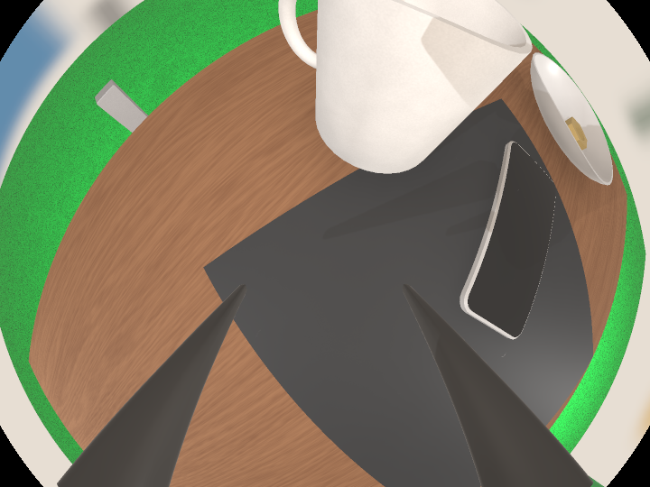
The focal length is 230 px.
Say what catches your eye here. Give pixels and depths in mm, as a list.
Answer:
- mug (403, 72): 57 mm
- phone (512, 246): 131 mm
- bowl (556, 124): 125 mm

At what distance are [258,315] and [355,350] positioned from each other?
0.202ft

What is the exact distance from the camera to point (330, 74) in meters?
0.079

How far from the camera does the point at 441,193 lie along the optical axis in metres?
0.141

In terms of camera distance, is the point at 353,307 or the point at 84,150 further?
the point at 84,150

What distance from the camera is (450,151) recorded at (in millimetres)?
144

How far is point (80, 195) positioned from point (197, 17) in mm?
1753

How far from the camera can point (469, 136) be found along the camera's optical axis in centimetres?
14.7

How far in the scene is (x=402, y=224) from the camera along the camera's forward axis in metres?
0.137

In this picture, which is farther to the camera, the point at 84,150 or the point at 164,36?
the point at 164,36

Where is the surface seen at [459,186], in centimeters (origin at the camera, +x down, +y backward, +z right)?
(-4.1, -14.2, 9.5)

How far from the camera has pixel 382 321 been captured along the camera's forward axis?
0.430 feet

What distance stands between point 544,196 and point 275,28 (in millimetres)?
296

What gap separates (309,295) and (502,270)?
0.135m

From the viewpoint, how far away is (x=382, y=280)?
134 mm

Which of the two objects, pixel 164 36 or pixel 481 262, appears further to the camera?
pixel 164 36

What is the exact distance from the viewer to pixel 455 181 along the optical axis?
14.2 centimetres

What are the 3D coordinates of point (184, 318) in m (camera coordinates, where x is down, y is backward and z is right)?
(0.049, -0.126, -0.091)
